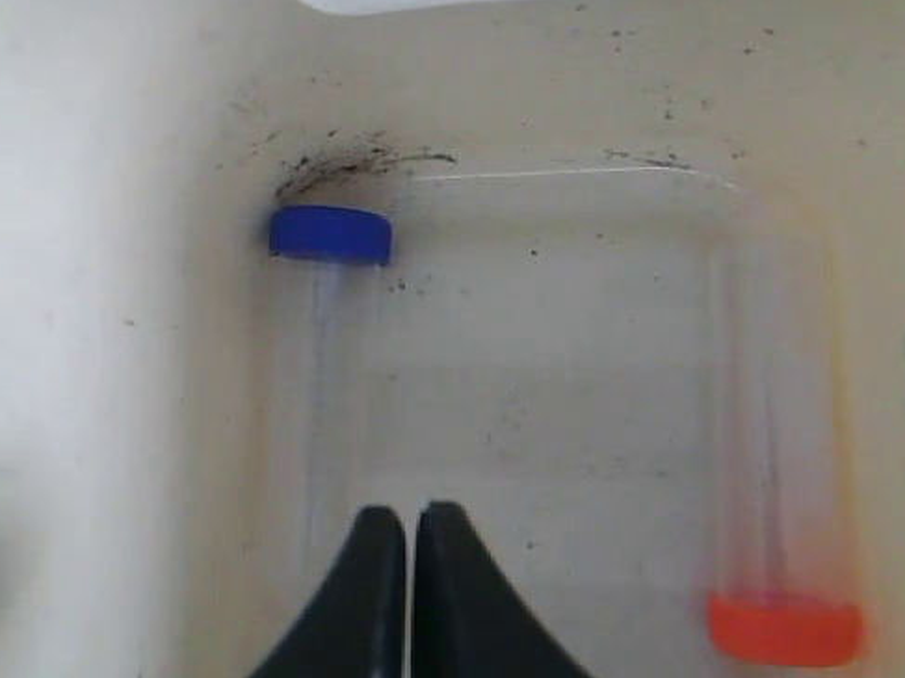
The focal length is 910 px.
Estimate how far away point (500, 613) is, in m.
0.089
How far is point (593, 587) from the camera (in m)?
0.251
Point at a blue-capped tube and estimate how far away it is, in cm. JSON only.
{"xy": [327, 234], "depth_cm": 24.9}
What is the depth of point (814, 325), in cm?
24.2
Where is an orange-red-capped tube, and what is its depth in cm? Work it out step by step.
Pixel: (783, 628)
Opposite edges: (784, 238), (784, 665)
Apparent size = 665 - 238 = 427 px
Real size ≈ 10.9 cm
Depth = focal length × real size / apparent size = 910 × 10.9 / 427 = 23.2 cm
